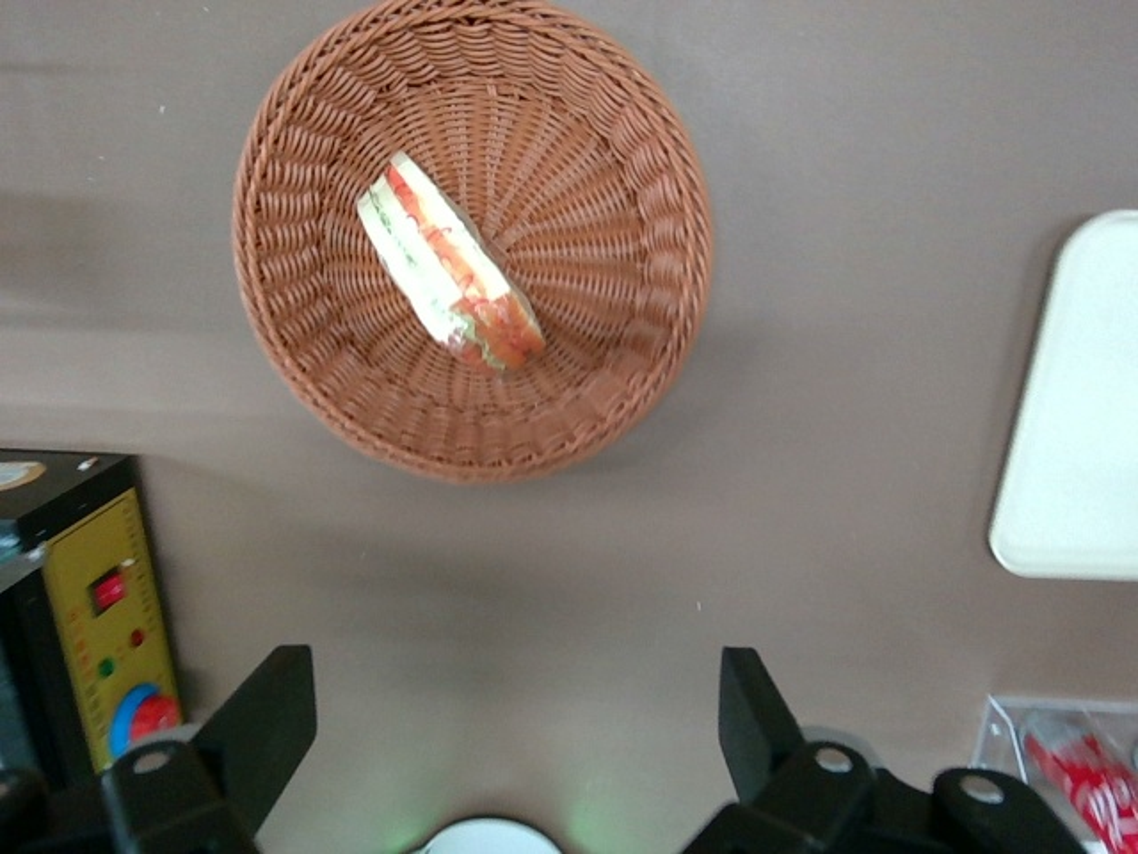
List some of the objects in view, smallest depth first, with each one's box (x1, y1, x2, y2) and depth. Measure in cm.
- wrapped sandwich: [357, 153, 544, 372], 37.9 cm
- brown wicker basket: [233, 0, 711, 482], 44.1 cm
- black and yellow device: [0, 450, 181, 788], 48.3 cm
- white plastic tray: [990, 212, 1138, 580], 51.4 cm
- red soda can: [1022, 713, 1138, 854], 54.2 cm
- clear plastic container: [971, 697, 1138, 852], 57.7 cm

